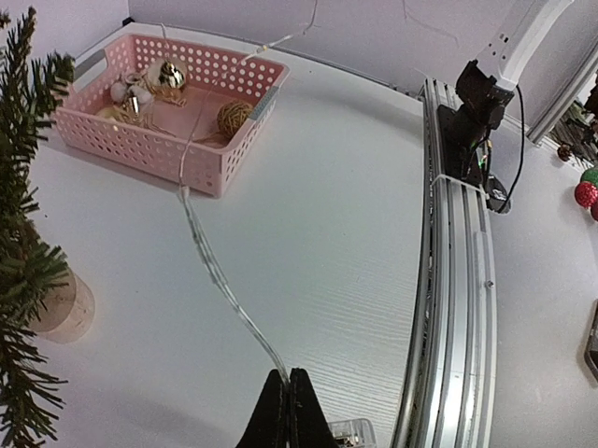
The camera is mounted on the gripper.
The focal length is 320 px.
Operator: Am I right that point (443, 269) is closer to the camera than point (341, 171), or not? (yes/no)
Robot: yes
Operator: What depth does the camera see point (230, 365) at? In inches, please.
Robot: 10.7 in
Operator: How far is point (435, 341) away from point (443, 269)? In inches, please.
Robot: 3.7 in
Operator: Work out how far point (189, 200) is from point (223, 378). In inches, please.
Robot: 8.1 in
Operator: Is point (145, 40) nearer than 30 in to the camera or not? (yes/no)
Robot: yes
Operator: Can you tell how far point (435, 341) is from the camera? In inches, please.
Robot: 12.2 in
